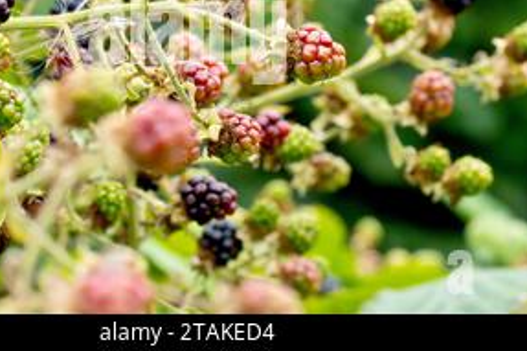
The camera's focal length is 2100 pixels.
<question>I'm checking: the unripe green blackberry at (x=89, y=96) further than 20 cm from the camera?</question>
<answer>Yep.</answer>
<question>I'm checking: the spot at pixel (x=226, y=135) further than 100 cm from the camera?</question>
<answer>Nope.</answer>
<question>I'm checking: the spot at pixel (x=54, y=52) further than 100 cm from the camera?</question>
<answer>Nope.</answer>
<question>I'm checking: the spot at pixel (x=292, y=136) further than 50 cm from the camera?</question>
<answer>Yep.</answer>
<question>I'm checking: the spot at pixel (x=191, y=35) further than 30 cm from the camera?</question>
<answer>Yep.</answer>
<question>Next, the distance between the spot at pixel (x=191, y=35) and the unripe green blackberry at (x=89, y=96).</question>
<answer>It comes to 19.2 cm.</answer>
